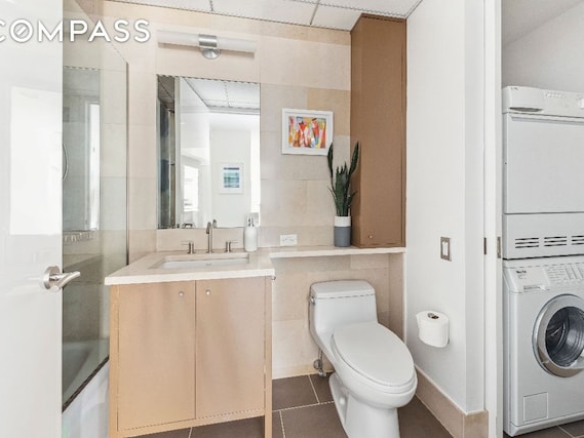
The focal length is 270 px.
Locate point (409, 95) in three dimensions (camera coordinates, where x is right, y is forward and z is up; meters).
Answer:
(0.79, 1.84, 0.83)

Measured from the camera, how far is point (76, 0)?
55.5 inches

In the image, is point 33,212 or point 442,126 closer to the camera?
point 33,212

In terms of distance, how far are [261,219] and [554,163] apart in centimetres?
173

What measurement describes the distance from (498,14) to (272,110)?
129 centimetres

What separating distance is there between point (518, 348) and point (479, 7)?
174 cm

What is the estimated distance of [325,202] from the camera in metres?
1.98

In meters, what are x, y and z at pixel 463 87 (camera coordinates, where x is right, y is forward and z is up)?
(0.85, 1.35, 0.65)

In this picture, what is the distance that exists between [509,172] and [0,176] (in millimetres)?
1968

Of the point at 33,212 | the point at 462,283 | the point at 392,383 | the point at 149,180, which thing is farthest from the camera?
the point at 149,180

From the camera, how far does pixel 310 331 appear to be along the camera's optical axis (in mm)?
1852

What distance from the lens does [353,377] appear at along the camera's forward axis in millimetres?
1229

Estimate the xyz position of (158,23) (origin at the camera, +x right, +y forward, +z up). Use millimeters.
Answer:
(-855, 1751, 1258)

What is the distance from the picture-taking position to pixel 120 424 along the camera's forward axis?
1232mm

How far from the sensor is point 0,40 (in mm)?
615

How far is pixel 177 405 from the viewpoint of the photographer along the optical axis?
1268 millimetres

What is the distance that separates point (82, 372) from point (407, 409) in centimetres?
175

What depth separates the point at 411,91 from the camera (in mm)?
1811

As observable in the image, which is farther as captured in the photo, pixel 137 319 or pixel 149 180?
pixel 149 180

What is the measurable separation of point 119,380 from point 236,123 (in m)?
1.56

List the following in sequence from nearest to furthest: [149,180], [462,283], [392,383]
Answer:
[392,383], [462,283], [149,180]

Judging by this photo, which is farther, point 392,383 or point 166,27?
point 166,27

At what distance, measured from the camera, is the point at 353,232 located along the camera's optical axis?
1.94 meters
